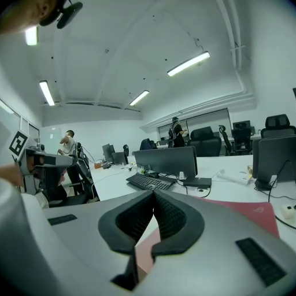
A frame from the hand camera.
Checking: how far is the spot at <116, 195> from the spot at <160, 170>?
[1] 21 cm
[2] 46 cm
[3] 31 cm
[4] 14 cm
[2]
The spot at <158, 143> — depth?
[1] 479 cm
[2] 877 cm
[1]
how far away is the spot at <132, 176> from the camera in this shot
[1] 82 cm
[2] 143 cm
[1]
